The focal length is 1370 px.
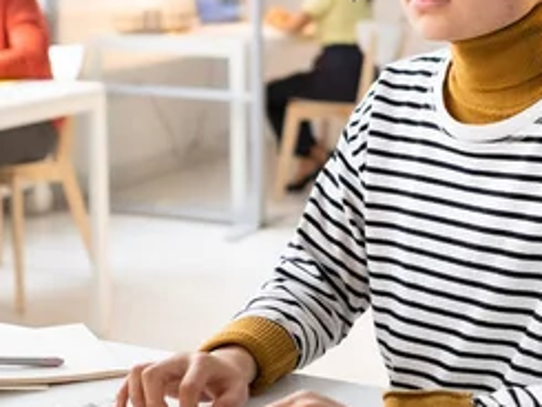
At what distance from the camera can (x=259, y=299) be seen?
1.39m

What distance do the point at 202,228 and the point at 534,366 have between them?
3924mm

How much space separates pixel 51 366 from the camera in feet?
4.44

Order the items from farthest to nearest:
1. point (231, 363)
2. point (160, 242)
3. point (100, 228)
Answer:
point (160, 242), point (100, 228), point (231, 363)

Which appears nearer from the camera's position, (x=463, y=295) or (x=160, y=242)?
(x=463, y=295)

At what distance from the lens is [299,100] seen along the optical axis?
5.64 meters

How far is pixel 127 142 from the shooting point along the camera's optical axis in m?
5.70

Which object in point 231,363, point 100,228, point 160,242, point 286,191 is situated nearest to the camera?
point 231,363

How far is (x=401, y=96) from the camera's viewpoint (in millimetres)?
1397

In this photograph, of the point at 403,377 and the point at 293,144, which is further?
the point at 293,144

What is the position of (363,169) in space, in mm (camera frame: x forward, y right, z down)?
(1391, 94, -35)

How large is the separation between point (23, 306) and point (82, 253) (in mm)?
724

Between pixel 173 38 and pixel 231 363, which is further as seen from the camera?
pixel 173 38

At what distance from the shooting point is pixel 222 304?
413cm

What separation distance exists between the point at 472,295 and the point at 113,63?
422cm

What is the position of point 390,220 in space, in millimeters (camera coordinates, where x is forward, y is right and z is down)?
(1357, 118, 16)

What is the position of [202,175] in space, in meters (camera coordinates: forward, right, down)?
(5.99, -0.30, -0.12)

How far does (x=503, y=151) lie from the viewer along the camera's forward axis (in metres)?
1.27

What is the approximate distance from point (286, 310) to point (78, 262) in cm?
338

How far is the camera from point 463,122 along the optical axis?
4.32ft

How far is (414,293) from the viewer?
4.41 ft

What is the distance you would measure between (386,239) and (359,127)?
0.42ft

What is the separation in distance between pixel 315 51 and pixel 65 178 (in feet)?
9.52
